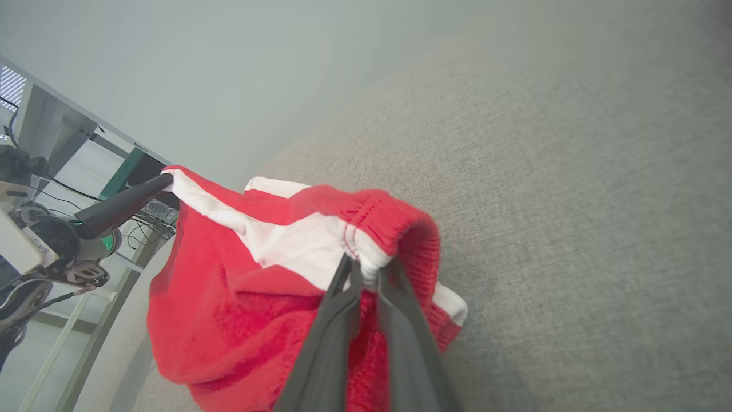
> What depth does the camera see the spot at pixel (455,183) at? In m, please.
0.155 m
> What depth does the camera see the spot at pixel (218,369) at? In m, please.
0.153 m
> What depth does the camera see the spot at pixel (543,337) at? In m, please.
0.098 m
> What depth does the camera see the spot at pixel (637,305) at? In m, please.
0.086 m
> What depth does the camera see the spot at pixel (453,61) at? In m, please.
0.228 m
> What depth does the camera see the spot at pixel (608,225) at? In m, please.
0.101 m
